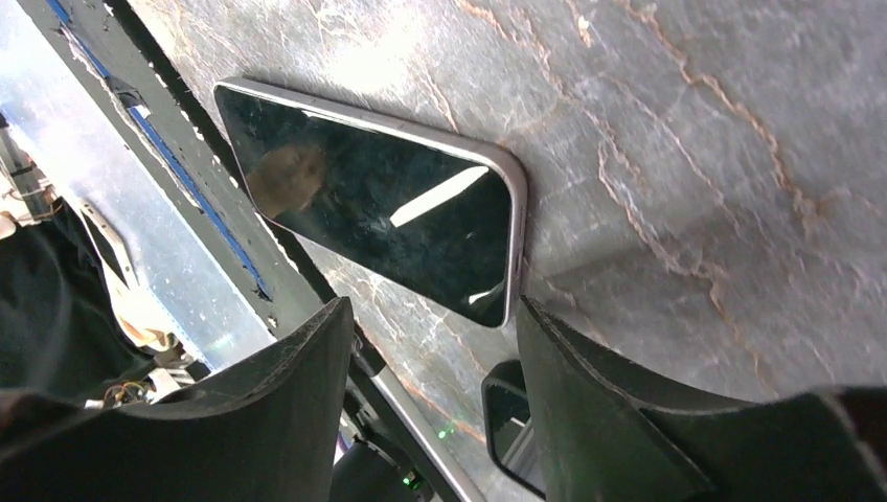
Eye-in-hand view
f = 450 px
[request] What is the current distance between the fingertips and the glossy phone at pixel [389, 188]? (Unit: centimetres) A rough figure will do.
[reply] approx 4 cm
